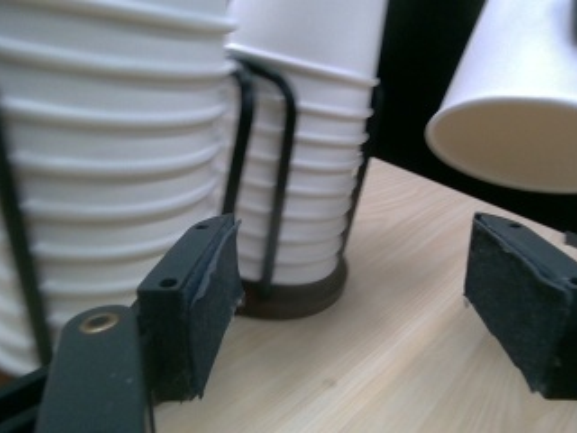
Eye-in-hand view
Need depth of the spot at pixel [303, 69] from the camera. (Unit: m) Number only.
0.174
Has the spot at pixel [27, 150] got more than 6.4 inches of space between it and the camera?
No.
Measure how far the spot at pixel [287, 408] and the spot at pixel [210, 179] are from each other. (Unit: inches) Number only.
4.1
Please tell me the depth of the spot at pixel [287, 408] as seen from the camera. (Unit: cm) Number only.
16.9
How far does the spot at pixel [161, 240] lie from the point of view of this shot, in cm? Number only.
14.0
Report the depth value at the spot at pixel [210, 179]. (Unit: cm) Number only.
15.4
